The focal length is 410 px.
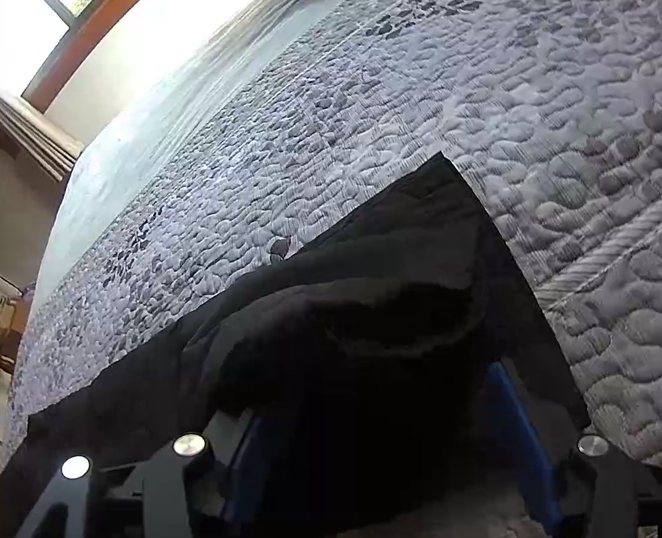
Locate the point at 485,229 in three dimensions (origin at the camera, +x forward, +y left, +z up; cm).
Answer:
(24.1, -9.6, 2.5)

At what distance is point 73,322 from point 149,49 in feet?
5.49

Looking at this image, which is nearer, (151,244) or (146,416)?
(146,416)

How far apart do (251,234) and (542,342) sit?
0.953ft

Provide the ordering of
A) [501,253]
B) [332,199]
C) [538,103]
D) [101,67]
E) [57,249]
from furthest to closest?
[101,67] → [57,249] → [332,199] → [538,103] → [501,253]

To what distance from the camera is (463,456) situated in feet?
0.65

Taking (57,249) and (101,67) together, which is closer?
(57,249)

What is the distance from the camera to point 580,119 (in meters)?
0.24

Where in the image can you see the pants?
(323, 322)

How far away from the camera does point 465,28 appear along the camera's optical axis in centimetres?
38.2

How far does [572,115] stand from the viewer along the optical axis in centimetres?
24.6

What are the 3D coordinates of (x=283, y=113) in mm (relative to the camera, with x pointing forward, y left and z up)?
(535, 71, 213)

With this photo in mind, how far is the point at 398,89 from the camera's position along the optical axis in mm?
387

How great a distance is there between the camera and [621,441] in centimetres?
15.3

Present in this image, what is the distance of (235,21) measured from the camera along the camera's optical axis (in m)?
1.15

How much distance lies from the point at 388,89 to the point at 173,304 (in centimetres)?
33.3

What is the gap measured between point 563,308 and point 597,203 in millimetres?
73

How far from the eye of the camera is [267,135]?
1.704 ft
